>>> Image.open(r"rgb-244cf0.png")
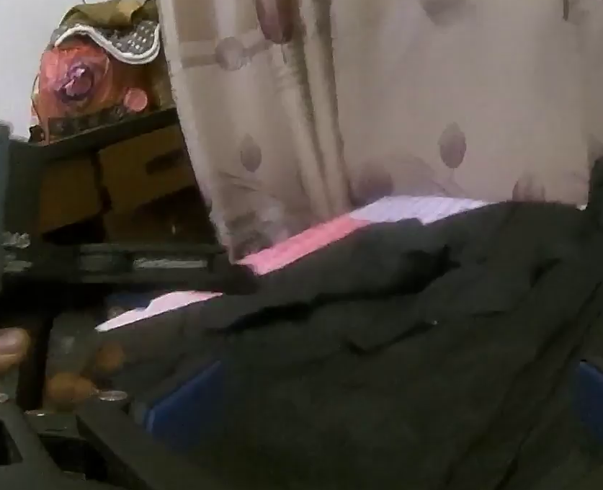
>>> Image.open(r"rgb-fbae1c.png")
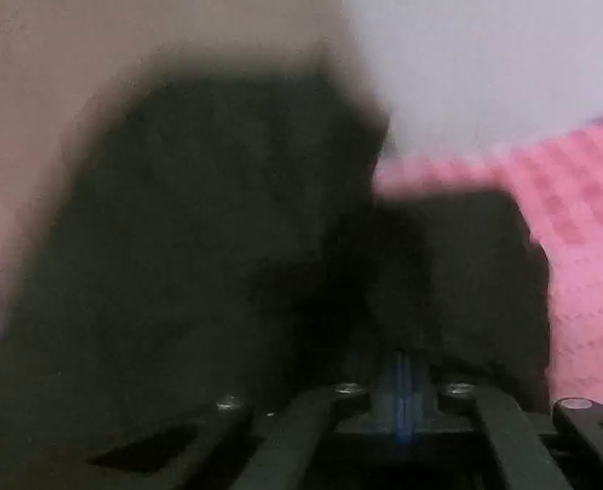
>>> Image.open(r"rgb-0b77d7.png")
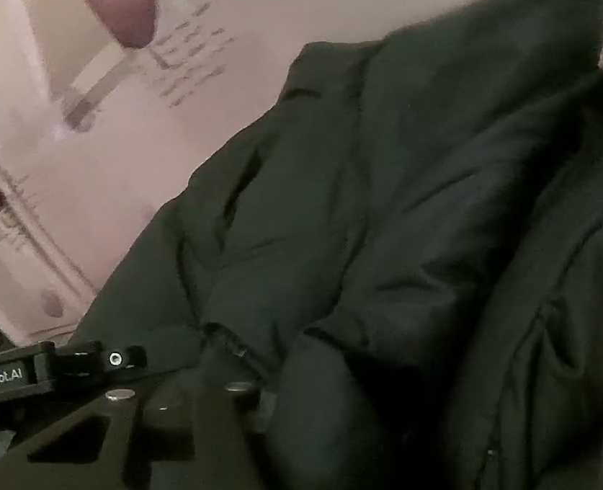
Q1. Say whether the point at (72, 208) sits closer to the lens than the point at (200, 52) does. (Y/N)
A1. N

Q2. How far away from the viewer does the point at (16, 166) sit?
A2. 0.845 m

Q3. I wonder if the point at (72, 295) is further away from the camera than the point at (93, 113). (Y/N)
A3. Y

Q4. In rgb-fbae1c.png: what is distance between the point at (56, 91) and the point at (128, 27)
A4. 0.114 m

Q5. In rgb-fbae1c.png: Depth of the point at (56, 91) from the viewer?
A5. 0.504 m

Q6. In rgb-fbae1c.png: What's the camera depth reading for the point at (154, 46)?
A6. 0.463 m

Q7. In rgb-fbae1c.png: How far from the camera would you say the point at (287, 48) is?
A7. 0.449 m

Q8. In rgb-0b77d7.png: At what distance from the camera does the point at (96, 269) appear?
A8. 0.945 m

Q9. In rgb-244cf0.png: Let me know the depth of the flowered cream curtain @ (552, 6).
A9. 0.574 m

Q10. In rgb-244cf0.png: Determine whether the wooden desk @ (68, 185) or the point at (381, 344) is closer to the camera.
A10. the point at (381, 344)

